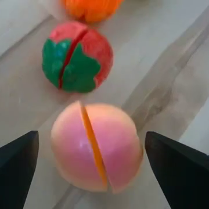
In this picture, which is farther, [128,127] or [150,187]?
[150,187]

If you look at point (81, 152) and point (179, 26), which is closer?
point (81, 152)

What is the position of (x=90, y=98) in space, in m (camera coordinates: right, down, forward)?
(-0.011, -0.005, 0.143)

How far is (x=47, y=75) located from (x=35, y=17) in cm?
5.8

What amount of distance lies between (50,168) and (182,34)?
0.555 ft

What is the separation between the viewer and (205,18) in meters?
0.207

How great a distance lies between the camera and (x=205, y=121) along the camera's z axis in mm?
180

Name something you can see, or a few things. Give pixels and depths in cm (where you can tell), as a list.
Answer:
- green cap (76, 56): 10.3 cm
- orange fruit (91, 9)

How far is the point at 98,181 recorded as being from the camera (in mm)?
94

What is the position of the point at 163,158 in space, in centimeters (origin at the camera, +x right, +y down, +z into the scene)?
(2.7, 2.5, 9.3)

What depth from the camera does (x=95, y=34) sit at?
0.362 feet

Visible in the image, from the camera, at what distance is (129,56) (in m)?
0.163

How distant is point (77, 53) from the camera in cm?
10.3

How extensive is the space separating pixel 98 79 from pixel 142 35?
0.271 feet

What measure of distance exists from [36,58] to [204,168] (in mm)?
119

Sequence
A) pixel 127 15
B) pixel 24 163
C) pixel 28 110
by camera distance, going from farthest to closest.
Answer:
1. pixel 127 15
2. pixel 28 110
3. pixel 24 163

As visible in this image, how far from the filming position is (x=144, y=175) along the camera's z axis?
0.484 ft

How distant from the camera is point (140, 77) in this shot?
0.163 meters
